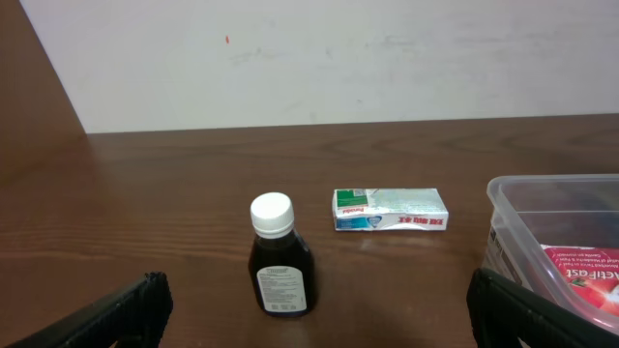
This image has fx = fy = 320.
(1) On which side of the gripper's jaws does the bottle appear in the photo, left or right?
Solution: left
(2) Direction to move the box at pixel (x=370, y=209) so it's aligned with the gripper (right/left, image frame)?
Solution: left
